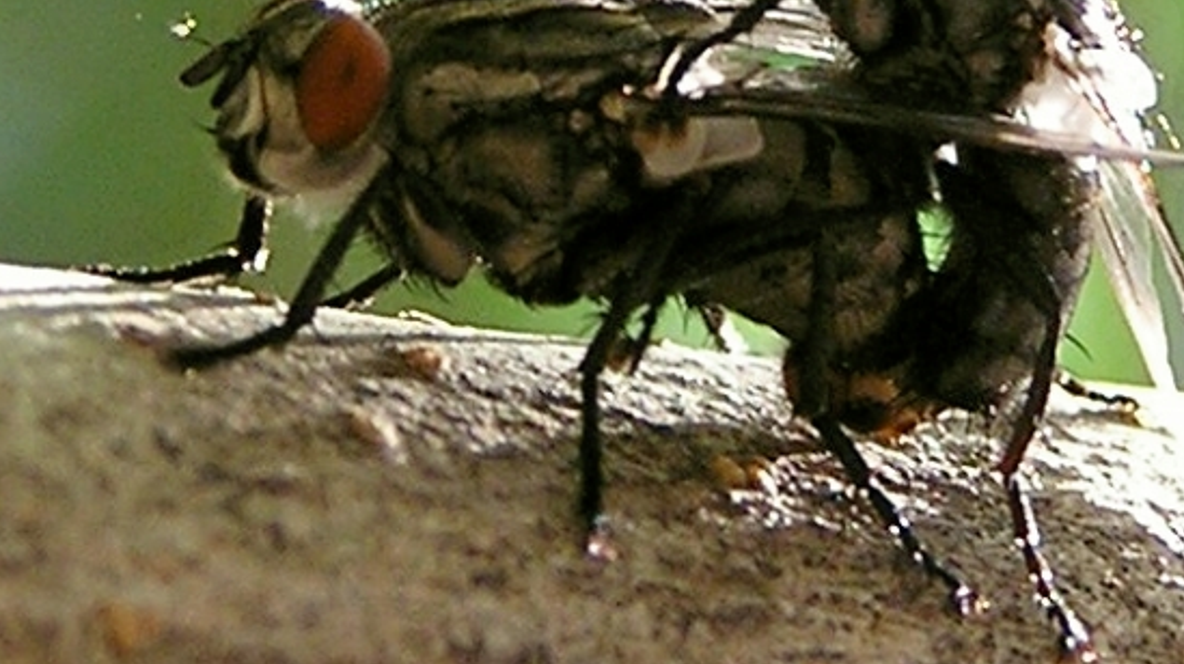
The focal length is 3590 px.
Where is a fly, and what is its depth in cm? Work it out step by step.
Pixel: (579, 184)
Edge pixels: (197, 61), (934, 294)
Size in pixels = sqrt((934 - 197)^2 + (294 - 61)^2) = 773 px
Real size: about 1.1 cm
Depth = focal length * real size / size in pixels = 3590 * 1.1 / 773 = 5.1 cm
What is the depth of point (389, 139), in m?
0.049
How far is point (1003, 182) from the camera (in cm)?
5.3
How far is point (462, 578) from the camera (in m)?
0.039
